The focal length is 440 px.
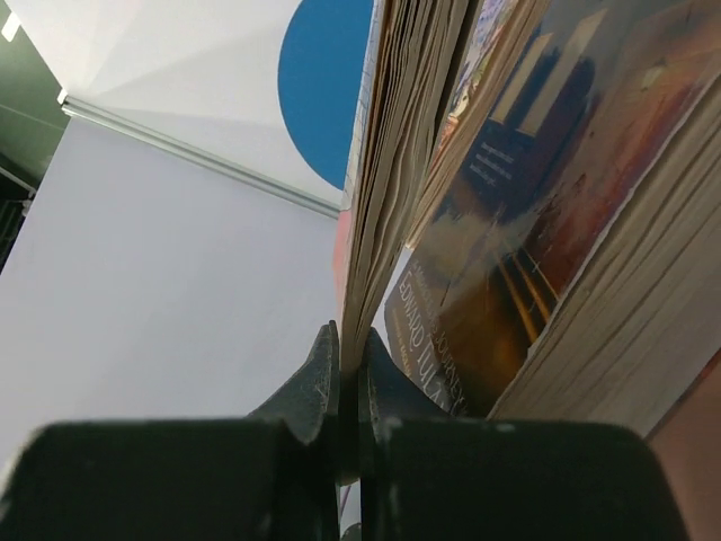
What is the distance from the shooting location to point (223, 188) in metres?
1.030

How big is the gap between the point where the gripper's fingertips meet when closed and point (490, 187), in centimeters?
8.0

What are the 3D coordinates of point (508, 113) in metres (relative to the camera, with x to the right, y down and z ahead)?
(0.064, -0.068, 0.187)

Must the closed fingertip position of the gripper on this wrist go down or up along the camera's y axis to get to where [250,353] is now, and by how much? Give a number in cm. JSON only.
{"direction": "down", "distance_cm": 17.2}

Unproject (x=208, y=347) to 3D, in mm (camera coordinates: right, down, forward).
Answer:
(-344, 175, 1012)

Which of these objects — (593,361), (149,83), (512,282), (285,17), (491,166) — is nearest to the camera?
(593,361)

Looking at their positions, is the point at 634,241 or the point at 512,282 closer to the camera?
the point at 634,241

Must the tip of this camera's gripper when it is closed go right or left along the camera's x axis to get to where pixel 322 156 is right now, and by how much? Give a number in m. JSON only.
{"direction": "left", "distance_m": 0.030}

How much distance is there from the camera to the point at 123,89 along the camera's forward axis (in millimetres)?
807

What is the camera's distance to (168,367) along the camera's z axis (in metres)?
0.983

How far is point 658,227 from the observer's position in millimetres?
94

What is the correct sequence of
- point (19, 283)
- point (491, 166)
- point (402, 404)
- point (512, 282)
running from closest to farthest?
point (402, 404)
point (512, 282)
point (491, 166)
point (19, 283)

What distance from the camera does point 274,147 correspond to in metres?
0.860

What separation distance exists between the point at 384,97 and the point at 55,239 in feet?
3.439

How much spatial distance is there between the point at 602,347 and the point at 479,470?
8.9 centimetres

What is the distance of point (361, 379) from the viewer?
0.324ft

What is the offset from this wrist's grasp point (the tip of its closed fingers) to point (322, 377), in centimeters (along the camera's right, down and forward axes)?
(-0.6, 0.3, -5.1)

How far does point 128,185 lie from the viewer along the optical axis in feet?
3.174

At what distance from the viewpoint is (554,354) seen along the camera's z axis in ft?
0.350

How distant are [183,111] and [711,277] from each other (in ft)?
2.919

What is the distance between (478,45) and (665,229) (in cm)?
23.8

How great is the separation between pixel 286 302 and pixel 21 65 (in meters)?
1.383

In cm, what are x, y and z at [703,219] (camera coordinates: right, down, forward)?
(7.2, -1.1, 9.1)

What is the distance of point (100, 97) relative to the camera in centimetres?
86.6

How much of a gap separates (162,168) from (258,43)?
1.771 ft

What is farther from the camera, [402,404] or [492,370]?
[492,370]

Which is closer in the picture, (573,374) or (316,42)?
(573,374)
